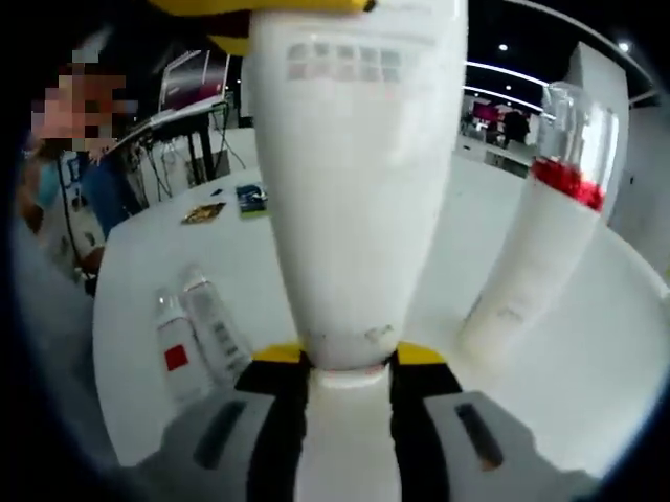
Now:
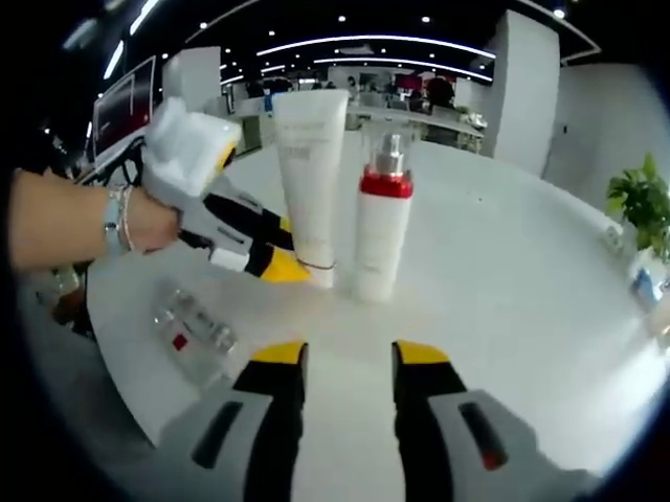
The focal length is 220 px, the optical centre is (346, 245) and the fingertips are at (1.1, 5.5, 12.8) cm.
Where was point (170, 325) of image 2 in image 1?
[172, 324]
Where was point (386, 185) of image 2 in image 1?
[573, 183]
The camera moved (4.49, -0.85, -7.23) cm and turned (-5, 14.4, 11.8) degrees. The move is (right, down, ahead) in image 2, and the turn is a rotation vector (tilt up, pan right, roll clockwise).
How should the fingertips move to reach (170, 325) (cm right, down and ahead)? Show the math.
Match in image 1: (172, 324)
Lens distortion: too large to triangulate
Estimated depth ≈ 14.8 cm
Right of the camera ≈ -16.7 cm
Down from the camera ≈ 7.6 cm
Offset = (right, down, depth) - fingertips = (-16.7, 7.6, 14.8) - (1.1, 5.5, 12.8) = (-17.8, 2.1, 2.0) cm
Between the fingers? no
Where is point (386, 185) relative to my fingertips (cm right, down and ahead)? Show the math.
Match in image 1: (573, 183)
Lens distortion: too large to triangulate
Estimated depth ≈ 13.8 cm
Right of the camera ≈ 2.7 cm
Down from the camera ≈ -3.9 cm
Offset = (right, down, depth) - fingertips = (2.7, -3.9, 13.8) - (1.1, 5.5, 12.8) = (1.6, -9.4, 1.0) cm
Between the fingers? no
